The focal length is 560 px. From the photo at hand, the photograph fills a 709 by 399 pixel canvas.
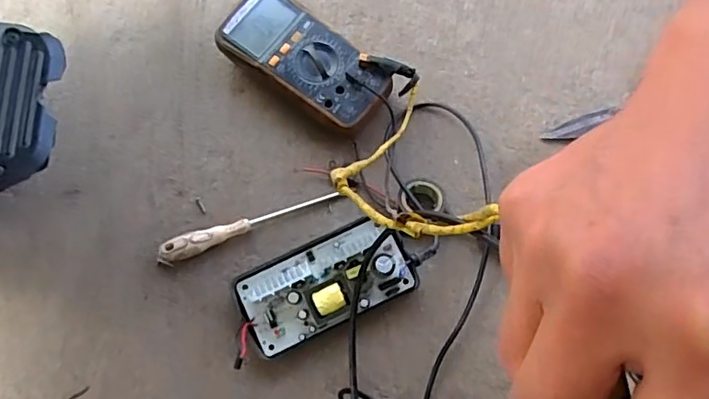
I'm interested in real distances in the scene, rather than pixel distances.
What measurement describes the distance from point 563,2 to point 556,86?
0.340 ft

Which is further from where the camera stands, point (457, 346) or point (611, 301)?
point (457, 346)

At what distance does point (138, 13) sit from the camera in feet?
2.14

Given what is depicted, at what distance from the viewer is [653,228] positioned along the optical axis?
0.14 m

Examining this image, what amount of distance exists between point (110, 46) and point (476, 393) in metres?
0.54

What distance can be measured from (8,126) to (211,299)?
0.24 meters

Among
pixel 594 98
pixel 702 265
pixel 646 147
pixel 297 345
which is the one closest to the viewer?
pixel 702 265

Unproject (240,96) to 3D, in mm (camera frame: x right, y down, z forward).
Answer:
(-126, -114, 625)

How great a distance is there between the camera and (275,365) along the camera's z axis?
544mm

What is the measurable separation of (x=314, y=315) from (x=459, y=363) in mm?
147

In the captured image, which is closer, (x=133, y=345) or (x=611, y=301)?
(x=611, y=301)

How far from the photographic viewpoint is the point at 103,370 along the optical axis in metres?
0.55

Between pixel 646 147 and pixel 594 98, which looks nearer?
pixel 646 147

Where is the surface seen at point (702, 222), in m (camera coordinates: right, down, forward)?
(0.085, 0.006, 0.138)

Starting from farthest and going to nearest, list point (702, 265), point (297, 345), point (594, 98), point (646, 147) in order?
1. point (594, 98)
2. point (297, 345)
3. point (646, 147)
4. point (702, 265)

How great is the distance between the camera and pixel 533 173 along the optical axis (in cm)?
17.9

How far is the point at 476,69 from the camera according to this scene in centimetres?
62.4

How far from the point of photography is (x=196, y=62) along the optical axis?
2.084ft

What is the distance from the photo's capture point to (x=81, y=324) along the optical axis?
21.94 inches

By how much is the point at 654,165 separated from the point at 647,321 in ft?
0.15

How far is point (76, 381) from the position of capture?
1.783 feet

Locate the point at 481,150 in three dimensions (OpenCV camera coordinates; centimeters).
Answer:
(13.5, -5.2, 60.1)

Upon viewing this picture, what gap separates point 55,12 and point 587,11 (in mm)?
605
